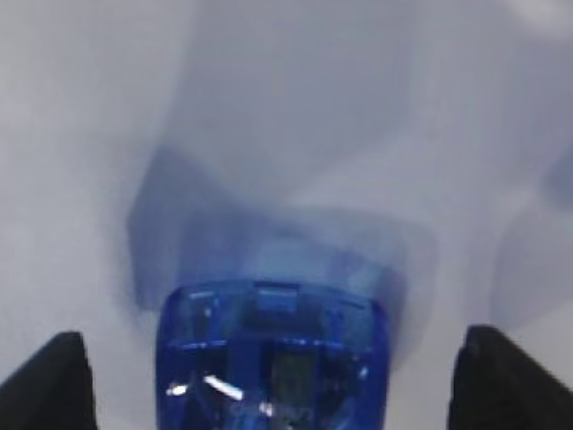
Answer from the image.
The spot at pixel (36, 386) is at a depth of 9.8 cm.
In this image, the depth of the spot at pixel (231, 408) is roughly 11.8 cm.
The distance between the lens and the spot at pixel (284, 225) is 12.4 cm.
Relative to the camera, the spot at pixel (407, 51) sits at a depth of 10.9 cm.
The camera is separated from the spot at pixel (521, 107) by 11.2 cm.
